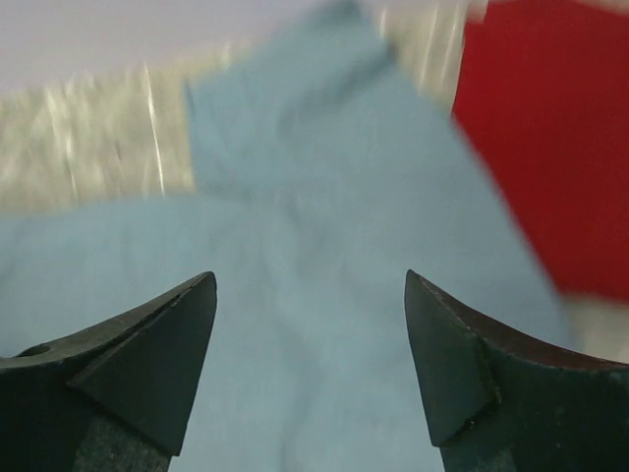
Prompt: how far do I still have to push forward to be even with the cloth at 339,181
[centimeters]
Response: Still 16.6 centimeters.

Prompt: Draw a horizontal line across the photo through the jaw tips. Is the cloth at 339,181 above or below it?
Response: In the photo, the cloth at 339,181 is above the jaw tips.

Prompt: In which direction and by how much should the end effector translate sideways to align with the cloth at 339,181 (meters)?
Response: Something like 0.019 meters to the right.

